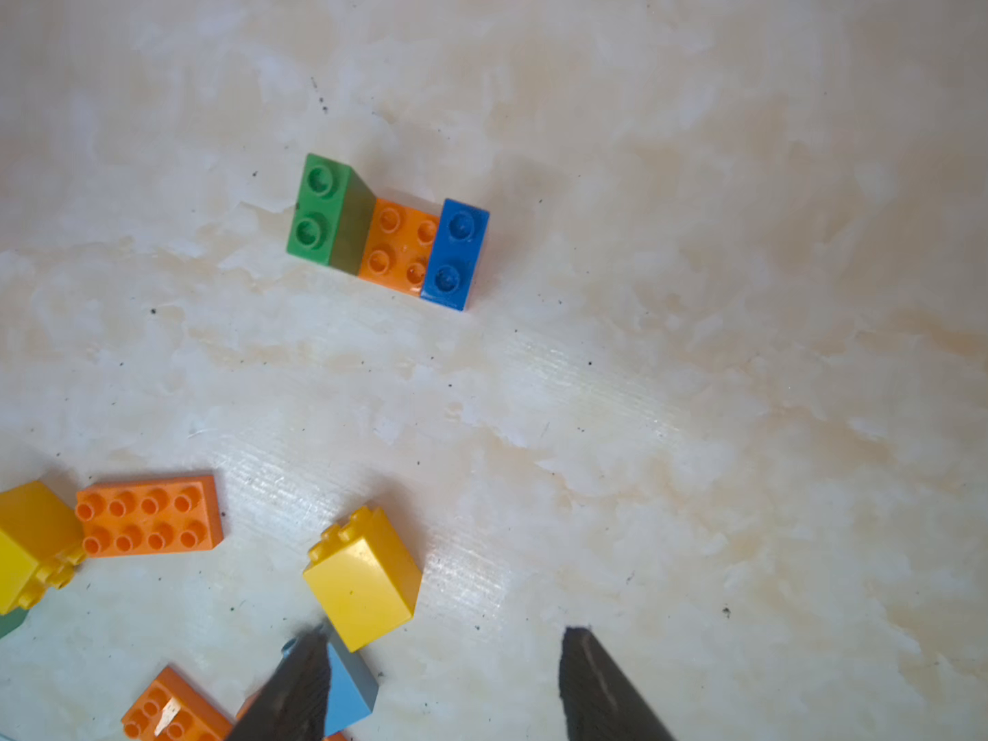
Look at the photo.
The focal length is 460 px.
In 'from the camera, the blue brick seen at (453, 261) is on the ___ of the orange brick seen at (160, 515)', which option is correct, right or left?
right
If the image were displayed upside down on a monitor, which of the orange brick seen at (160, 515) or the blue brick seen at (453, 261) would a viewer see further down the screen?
the blue brick
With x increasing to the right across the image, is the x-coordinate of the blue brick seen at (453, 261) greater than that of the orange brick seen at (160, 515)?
yes
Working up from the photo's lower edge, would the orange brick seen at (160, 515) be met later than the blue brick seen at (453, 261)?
no
